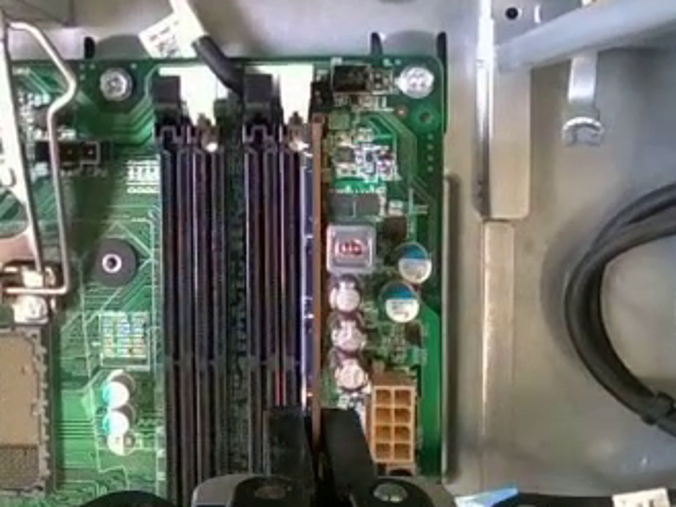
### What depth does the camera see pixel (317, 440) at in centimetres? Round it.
About 15 cm.

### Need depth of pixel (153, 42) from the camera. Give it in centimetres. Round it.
About 20 cm.

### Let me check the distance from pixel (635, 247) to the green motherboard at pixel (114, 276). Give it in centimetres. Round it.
About 13 cm.

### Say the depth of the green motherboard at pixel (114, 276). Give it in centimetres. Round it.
About 20 cm.

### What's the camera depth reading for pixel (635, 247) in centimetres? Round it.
About 22 cm.

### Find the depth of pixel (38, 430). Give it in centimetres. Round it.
About 20 cm.

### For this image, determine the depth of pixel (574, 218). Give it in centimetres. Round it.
About 21 cm.

